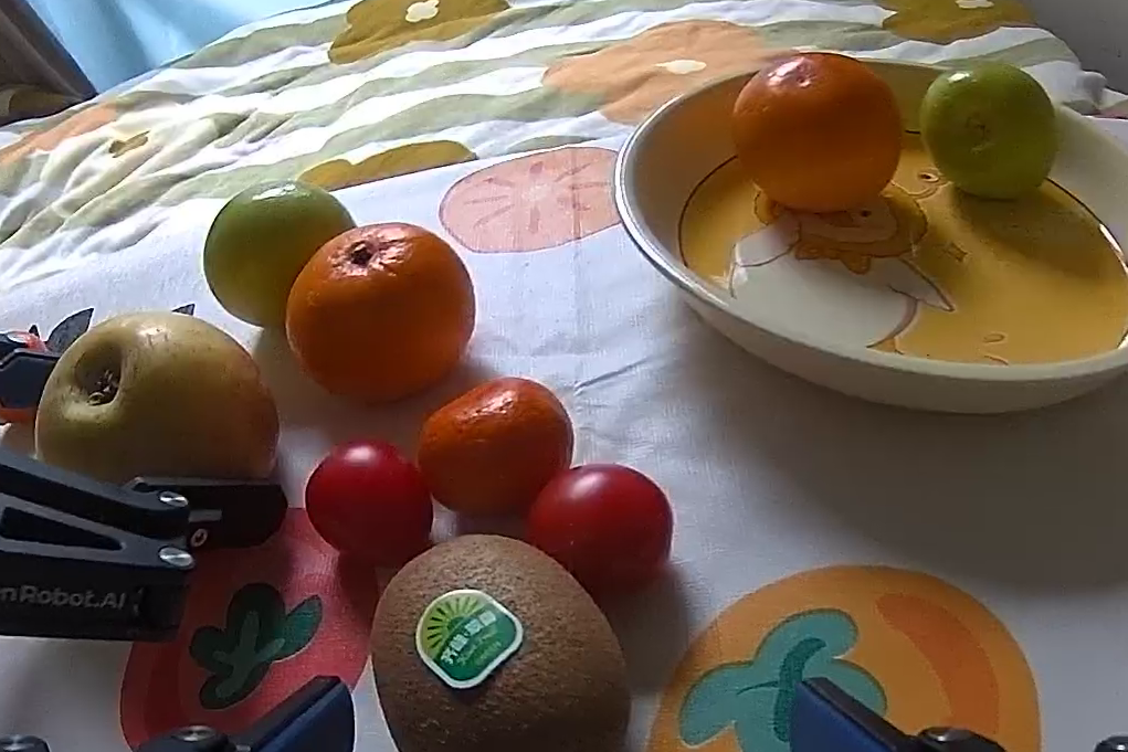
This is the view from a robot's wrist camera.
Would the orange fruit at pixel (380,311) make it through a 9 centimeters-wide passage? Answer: Yes
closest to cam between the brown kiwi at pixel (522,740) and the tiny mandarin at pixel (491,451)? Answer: The brown kiwi
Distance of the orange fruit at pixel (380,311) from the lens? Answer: 22.8 centimeters
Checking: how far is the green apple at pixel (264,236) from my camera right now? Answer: 25.5 centimeters
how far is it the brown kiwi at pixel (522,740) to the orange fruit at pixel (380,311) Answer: 13.4 centimeters
